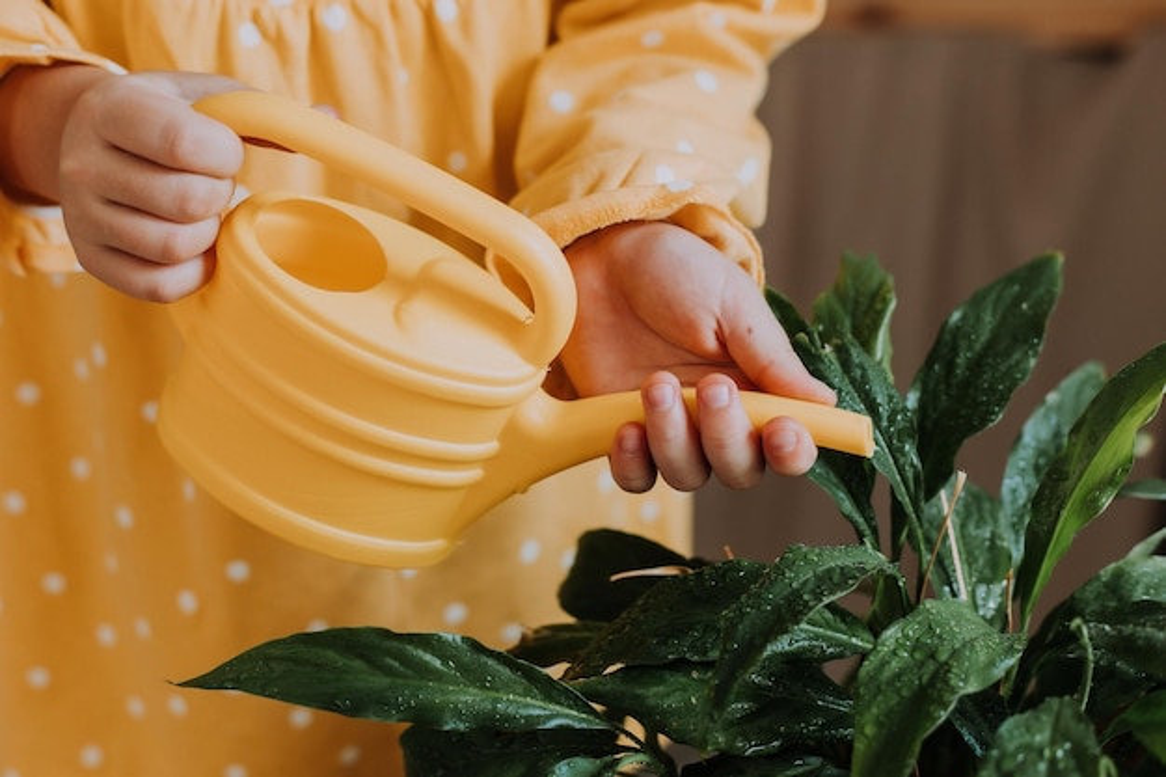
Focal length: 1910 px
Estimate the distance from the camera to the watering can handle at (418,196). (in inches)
26 inches
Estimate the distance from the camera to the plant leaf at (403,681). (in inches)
27 inches
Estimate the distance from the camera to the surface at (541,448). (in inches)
28 inches
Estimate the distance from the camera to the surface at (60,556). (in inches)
39 inches
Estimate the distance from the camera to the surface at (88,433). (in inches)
37 inches
